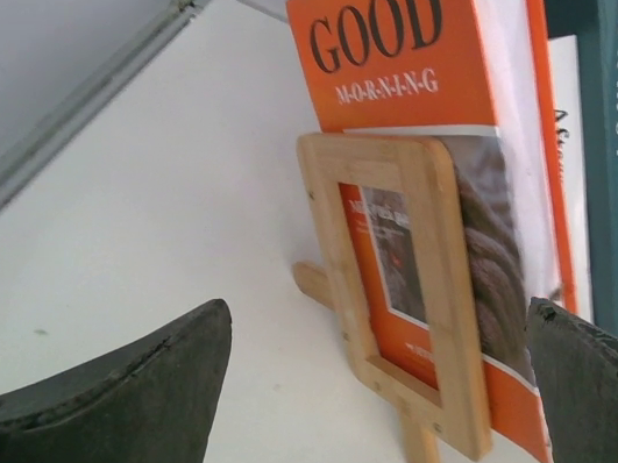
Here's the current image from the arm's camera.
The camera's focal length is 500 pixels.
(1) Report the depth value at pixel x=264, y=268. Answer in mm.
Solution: Somewhere near 463 mm.
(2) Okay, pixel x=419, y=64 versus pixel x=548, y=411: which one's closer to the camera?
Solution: The closer one is pixel x=548, y=411.
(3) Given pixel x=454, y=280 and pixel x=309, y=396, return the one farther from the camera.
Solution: Looks like pixel x=309, y=396.
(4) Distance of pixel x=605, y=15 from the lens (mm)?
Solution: About 212 mm.
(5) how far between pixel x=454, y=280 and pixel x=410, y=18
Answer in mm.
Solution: They're about 125 mm apart.
